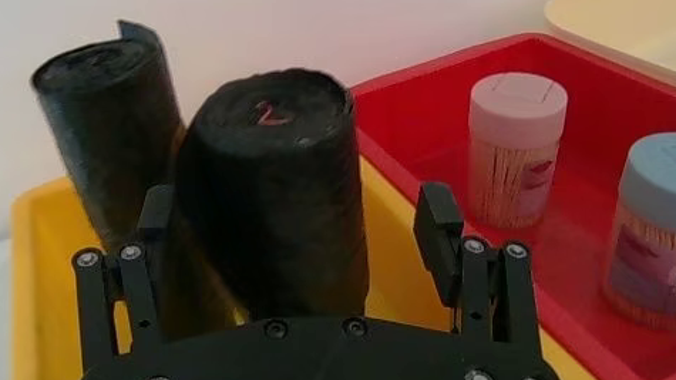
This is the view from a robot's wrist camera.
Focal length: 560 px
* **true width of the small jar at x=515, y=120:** 0.046 m
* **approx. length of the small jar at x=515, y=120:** 0.091 m
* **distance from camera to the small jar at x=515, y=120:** 0.294 m
